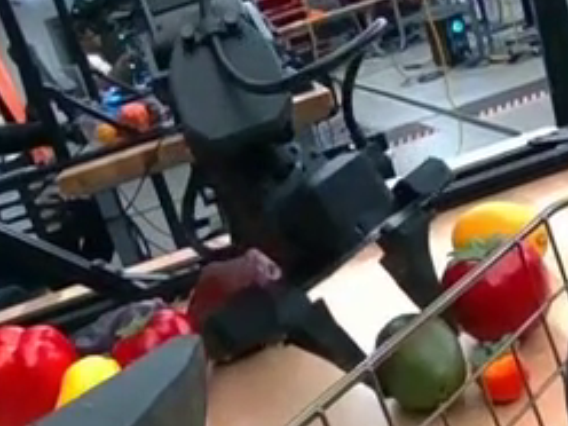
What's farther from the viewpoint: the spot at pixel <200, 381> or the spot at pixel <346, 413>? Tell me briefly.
That's the spot at pixel <346, 413>.
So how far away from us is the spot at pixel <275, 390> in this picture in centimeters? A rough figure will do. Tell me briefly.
51 cm.
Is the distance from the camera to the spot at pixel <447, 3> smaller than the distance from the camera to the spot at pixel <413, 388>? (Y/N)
N.
